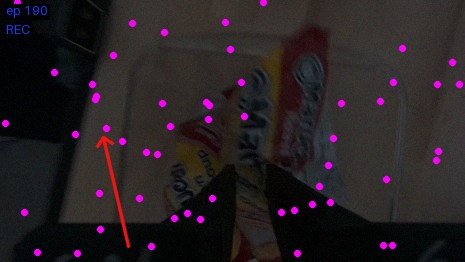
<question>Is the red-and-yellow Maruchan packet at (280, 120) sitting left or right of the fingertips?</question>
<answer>Right</answer>
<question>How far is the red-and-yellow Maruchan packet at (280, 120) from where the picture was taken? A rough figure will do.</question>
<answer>4 in</answer>
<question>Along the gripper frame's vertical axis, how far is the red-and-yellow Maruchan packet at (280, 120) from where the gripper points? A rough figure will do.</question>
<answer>1 in up</answer>
